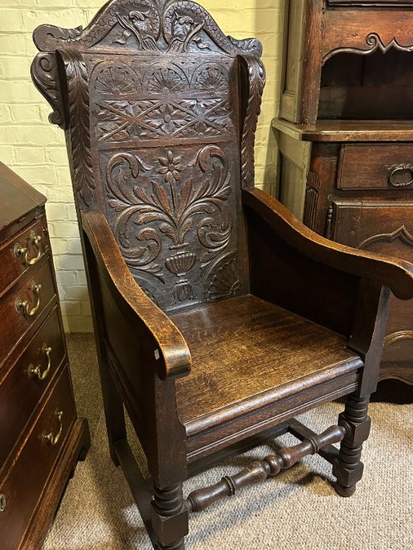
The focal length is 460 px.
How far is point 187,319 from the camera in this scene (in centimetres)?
136

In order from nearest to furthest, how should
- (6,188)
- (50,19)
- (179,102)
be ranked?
(6,188), (179,102), (50,19)

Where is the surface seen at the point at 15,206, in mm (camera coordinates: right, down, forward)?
(-439, -156, 1060)

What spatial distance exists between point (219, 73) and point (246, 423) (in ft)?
3.20

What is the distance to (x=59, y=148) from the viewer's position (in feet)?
6.30

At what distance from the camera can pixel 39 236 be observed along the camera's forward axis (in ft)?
3.89

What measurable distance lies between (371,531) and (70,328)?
159 centimetres

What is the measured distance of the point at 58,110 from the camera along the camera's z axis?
3.83 feet

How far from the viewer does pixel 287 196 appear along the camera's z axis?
1783 mm

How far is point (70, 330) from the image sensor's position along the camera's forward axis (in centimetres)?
226

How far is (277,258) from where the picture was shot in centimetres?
139

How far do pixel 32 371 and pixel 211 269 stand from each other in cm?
60

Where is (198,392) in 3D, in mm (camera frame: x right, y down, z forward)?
(-17, 265, 1019)

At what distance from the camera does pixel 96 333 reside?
133 centimetres

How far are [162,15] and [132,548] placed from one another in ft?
4.67

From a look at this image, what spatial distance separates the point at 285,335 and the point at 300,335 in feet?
0.14

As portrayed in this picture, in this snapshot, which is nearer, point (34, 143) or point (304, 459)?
point (304, 459)

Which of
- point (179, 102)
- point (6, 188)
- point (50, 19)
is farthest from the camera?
point (50, 19)

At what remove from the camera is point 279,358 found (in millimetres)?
1134

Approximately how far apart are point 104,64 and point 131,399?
0.85 m

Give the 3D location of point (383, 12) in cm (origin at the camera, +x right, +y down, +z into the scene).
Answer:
(53, -79, 140)

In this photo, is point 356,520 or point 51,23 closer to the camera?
point 356,520
